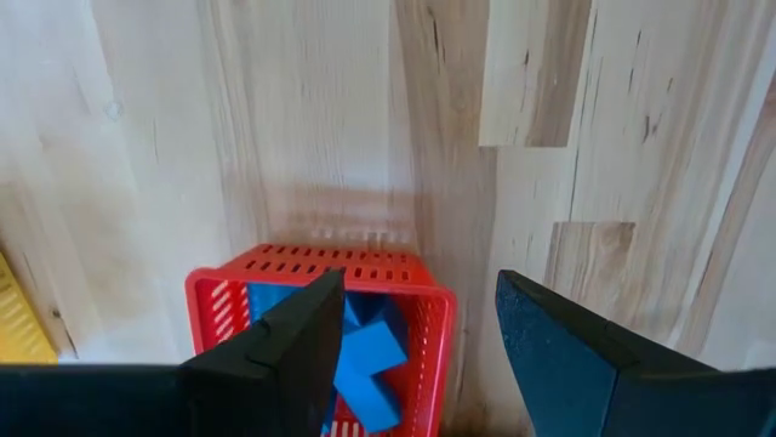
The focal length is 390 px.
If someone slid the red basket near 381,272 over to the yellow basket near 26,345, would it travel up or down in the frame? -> Down
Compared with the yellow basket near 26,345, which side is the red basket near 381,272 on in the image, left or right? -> Right
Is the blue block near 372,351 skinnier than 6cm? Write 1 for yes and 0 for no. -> 1
